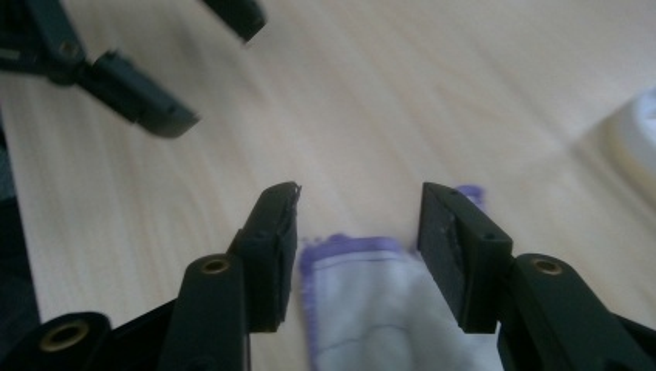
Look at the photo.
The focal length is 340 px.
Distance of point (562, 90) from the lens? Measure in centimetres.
22.3 cm
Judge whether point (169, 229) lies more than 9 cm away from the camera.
yes
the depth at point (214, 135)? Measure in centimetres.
18.5 cm
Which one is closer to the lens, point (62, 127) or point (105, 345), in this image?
point (105, 345)
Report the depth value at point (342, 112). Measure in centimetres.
19.9 cm
